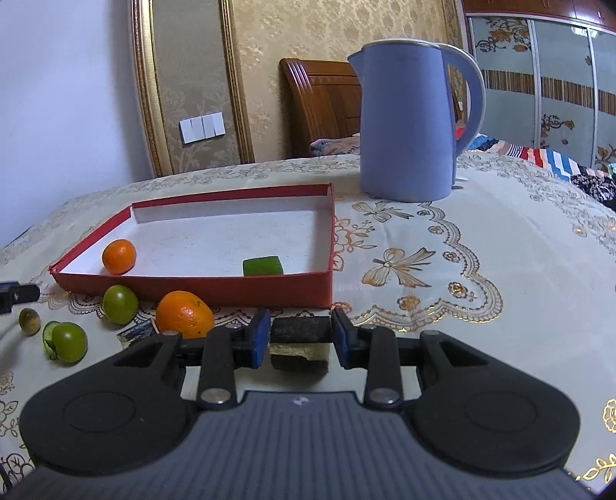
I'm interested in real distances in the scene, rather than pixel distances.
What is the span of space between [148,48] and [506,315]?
1.15 meters

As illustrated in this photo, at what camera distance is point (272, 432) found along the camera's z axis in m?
0.05

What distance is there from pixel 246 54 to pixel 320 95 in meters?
0.39

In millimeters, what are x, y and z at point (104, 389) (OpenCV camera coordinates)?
(-46, 34, 50)

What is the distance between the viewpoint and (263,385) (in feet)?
0.50

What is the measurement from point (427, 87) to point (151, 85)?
902 mm

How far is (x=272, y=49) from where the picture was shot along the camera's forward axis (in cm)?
107.9

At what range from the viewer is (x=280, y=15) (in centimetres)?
103.1

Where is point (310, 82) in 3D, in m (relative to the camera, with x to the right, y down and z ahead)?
(0.051, -0.741, 1.172)

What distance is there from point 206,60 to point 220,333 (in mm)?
1130

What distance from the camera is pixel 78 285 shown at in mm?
239

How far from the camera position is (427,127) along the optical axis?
336mm

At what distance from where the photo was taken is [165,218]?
1.321 feet

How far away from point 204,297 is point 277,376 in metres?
0.09

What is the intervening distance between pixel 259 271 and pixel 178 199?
0.812 feet

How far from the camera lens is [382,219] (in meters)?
0.33

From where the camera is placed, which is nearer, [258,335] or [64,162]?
[258,335]

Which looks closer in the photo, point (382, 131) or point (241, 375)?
point (241, 375)

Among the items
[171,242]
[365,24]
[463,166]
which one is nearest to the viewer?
[171,242]

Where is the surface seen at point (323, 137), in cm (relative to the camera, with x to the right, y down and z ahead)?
(10.4, -47.0, 122.0)

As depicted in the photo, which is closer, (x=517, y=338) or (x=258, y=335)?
(x=258, y=335)

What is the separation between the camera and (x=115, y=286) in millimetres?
209

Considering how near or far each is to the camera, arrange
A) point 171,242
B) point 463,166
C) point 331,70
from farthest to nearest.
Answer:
point 331,70
point 463,166
point 171,242
